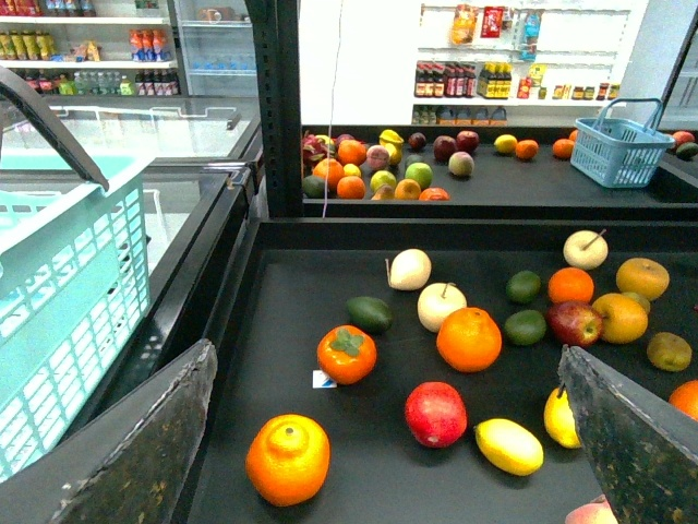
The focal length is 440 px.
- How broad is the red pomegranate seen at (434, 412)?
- 7.9 cm
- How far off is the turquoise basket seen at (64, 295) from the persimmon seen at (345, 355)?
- 37.2 cm
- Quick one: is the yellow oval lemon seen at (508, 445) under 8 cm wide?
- yes
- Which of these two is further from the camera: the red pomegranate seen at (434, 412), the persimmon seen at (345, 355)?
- the persimmon
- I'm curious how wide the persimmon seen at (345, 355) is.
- 8.8 cm
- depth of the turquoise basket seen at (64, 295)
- 36.1 cm
